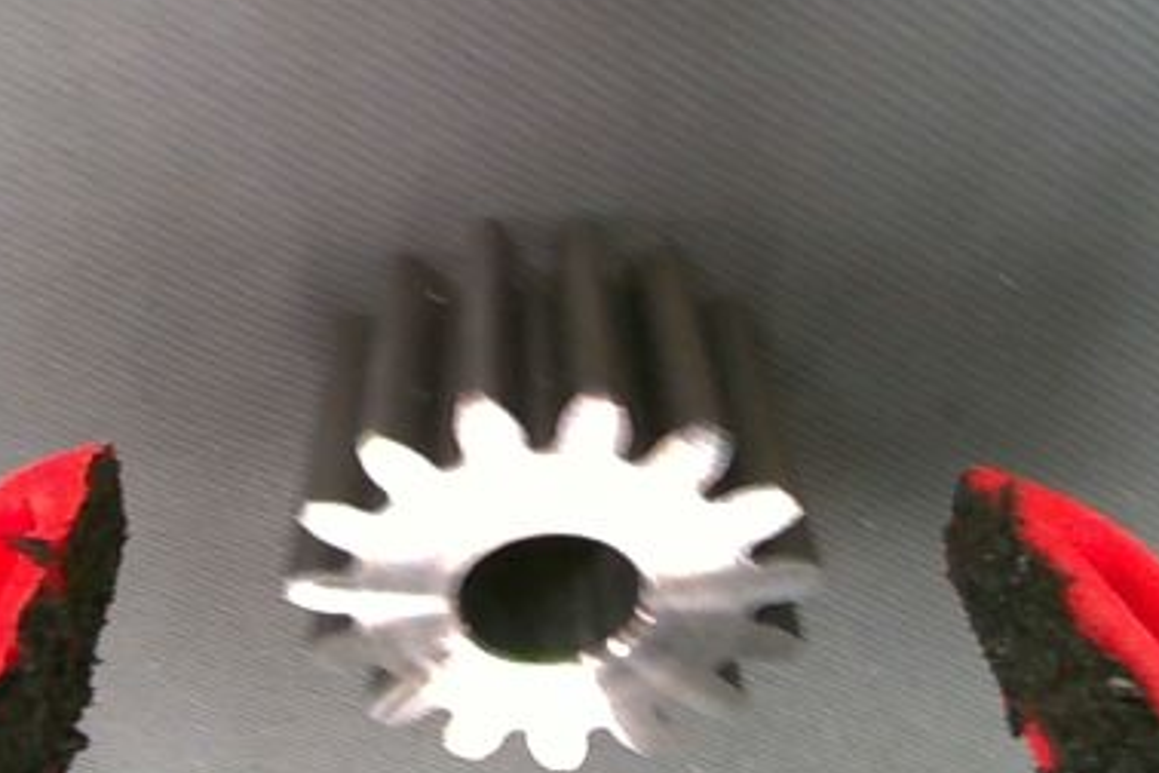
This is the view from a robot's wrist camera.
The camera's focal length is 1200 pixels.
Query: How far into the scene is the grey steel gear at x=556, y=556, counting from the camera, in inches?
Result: 4.1 inches.
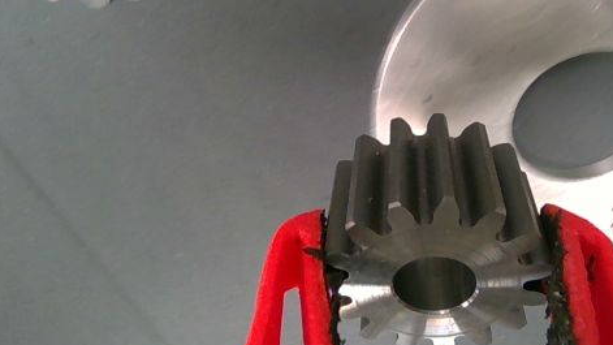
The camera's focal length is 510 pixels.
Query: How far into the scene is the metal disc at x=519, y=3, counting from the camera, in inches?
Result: 5.5 inches.
